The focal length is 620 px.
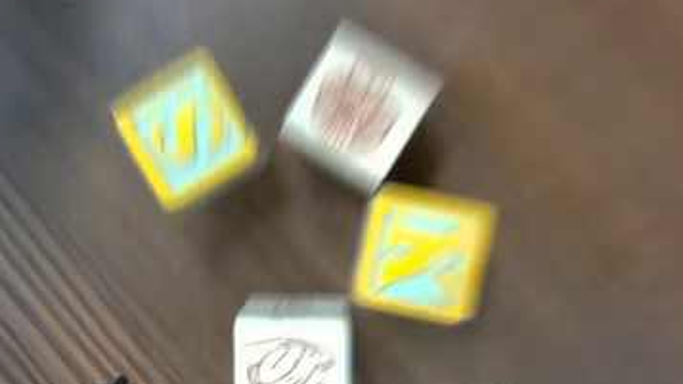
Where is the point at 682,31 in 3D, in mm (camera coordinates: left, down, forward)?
(-101, -48, 191)

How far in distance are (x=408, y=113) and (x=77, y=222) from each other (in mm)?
109

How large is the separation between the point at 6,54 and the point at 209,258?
0.301 feet

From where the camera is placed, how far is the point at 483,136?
19.1 cm

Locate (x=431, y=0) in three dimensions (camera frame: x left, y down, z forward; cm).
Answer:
(-2.7, -5.8, 19.0)

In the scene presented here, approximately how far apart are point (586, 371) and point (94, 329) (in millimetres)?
153

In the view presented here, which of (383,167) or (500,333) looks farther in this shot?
(500,333)

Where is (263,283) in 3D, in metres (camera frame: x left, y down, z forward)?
(0.025, 0.028, 0.192)

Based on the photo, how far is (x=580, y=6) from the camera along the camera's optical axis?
19.0 cm

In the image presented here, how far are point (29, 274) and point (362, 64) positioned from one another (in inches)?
4.89

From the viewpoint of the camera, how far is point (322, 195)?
0.191m

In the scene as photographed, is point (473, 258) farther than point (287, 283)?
No

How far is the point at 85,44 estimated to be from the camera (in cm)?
18.9

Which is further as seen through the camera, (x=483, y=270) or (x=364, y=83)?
(x=483, y=270)

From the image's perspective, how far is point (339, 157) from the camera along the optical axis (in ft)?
0.528

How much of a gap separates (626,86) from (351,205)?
0.295ft

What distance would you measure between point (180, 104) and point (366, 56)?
0.050 m

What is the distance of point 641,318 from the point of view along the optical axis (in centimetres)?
19.3

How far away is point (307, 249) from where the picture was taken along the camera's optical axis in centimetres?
19.2

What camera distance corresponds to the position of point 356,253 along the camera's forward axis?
0.628 feet

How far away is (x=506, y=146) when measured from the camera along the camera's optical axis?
0.627 feet
